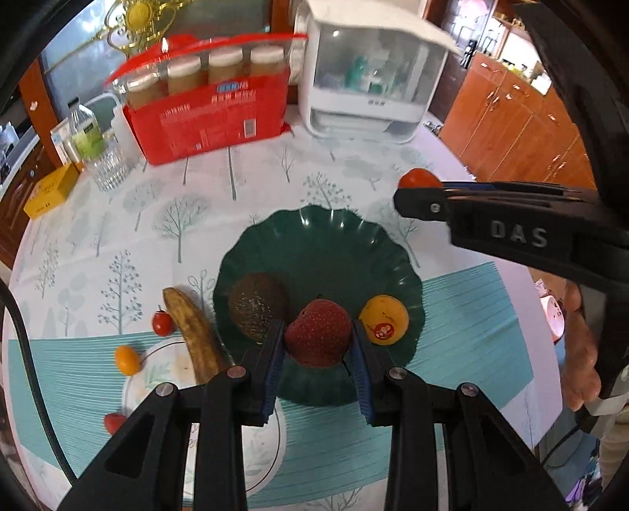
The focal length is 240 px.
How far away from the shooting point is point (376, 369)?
0.08 metres

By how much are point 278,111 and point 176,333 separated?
39.7cm

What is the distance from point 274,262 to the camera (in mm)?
290

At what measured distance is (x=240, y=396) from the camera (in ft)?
0.23

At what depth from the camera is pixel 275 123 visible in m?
0.40

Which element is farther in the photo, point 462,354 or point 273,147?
point 273,147

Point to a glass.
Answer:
(106,169)

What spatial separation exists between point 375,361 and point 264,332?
0.491ft

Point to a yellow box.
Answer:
(48, 190)

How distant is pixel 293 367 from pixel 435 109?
3.01m

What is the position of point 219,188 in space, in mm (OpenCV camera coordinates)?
(-148, -124, 351)

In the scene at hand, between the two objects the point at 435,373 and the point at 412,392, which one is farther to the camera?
the point at 435,373

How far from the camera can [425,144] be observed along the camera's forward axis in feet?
1.60

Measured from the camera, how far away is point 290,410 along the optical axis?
22.2 cm

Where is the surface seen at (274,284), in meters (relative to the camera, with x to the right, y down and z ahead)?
(-0.036, 0.017, 0.229)

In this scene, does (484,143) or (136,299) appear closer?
(136,299)

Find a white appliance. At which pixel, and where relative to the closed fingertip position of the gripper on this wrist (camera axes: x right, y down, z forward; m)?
(366, 79), offset (0.096, -0.370, 0.199)

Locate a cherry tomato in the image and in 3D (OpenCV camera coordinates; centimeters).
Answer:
(161, 322), at (-16.9, 6.3, 22.7)

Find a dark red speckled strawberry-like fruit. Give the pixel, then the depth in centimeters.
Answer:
(317,331), 10.0 centimeters

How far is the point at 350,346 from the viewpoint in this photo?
109mm

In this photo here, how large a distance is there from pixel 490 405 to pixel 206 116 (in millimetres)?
461

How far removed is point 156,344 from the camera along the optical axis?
0.23m

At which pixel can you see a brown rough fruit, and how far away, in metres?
(255,305), 0.217 metres
